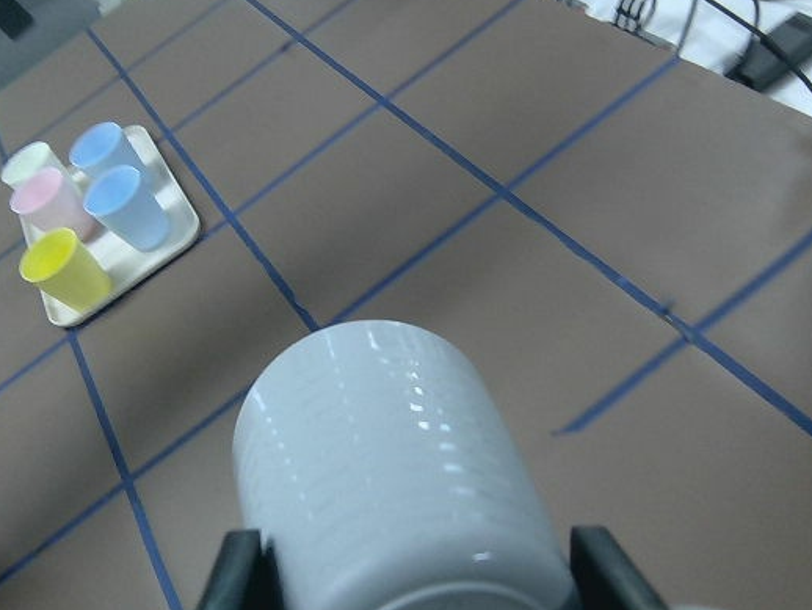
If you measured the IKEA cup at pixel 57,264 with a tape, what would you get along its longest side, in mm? 98 millimetres.
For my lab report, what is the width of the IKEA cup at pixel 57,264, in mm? 68 millimetres.
